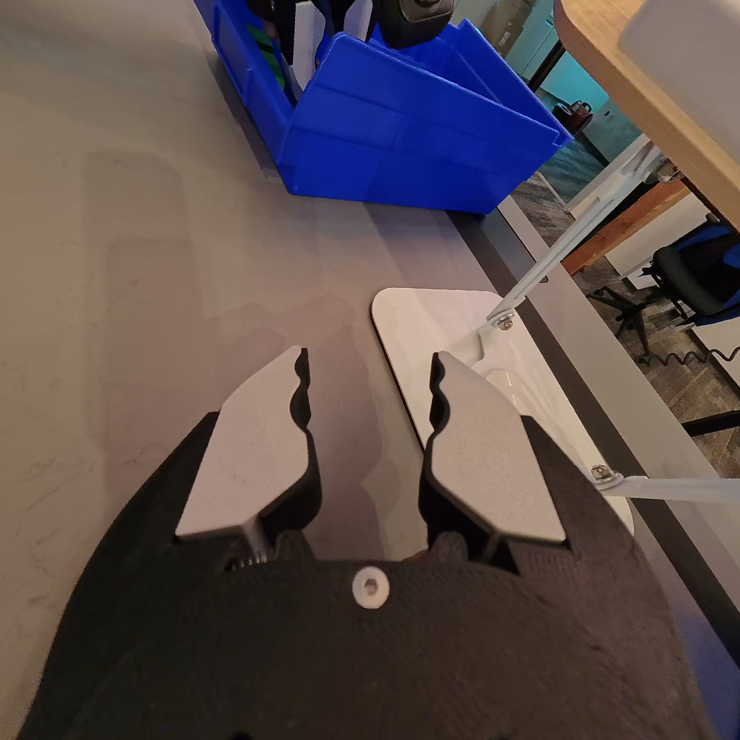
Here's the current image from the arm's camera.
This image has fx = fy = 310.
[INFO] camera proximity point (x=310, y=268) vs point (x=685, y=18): point (x=685, y=18)
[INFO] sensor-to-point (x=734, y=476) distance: 2.243 m
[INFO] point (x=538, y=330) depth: 0.314 m
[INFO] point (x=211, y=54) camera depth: 0.280 m
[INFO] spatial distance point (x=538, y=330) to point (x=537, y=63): 6.747 m
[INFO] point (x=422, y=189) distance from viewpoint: 0.292 m
